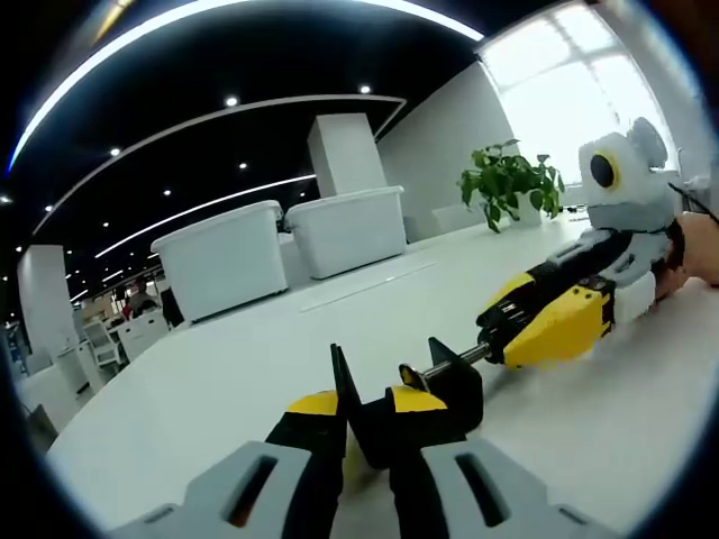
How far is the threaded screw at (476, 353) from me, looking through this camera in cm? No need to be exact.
11

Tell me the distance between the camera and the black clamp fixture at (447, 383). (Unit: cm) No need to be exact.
9

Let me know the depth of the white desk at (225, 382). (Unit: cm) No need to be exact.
21

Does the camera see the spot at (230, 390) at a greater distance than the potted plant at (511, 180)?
no

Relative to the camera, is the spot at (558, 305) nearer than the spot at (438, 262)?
yes

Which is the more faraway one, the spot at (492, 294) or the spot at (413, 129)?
spot at (413, 129)

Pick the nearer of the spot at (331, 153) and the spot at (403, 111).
spot at (331, 153)

